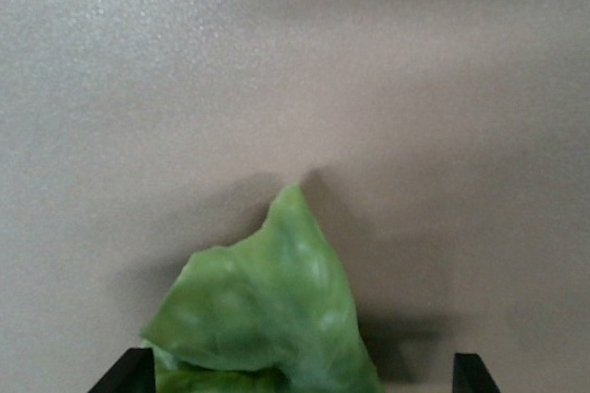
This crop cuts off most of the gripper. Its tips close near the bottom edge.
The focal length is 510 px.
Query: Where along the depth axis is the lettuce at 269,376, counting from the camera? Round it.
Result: 6 inches.
